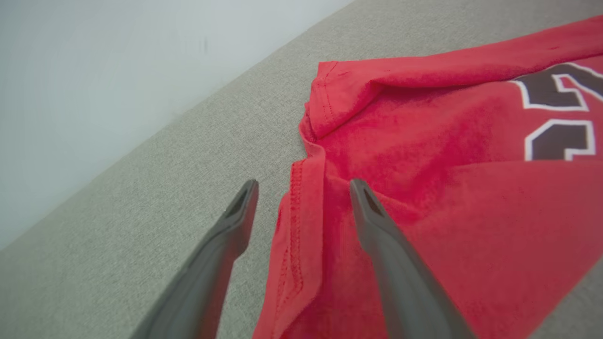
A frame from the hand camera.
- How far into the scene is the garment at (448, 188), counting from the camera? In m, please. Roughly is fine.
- The garment at (448, 188) sits about 0.13 meters away.
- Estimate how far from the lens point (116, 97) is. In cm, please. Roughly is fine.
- 36 centimeters.
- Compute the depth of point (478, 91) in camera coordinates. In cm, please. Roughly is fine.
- I'd estimate 15 centimeters.
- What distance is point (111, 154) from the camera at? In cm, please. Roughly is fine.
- About 40 centimeters.
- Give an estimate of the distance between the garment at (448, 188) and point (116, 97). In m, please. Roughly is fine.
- About 0.47 meters apart.
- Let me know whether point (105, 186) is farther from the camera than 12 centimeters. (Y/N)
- Y
